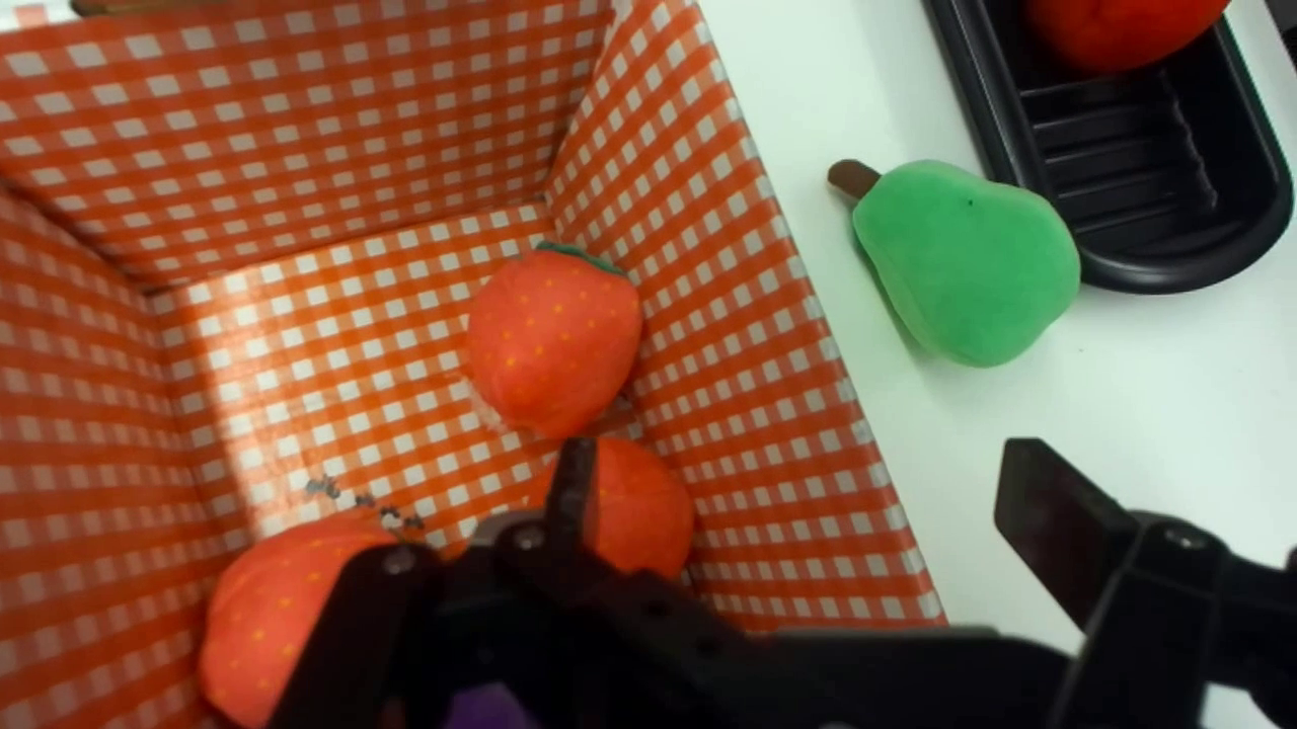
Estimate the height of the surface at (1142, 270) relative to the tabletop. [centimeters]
It's 3.0 cm up.

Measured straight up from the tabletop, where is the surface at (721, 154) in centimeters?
It's 9.0 cm up.

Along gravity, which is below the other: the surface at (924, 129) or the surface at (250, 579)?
It's the surface at (924, 129).

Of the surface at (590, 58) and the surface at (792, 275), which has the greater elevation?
The surface at (792, 275) is higher.

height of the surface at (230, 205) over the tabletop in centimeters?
Its height is 3.5 cm.

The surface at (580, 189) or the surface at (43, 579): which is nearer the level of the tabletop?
It's the surface at (580, 189).

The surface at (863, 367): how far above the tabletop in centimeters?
Its height is 0.0 cm.

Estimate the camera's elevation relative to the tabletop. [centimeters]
The camera is at 25.0 cm.

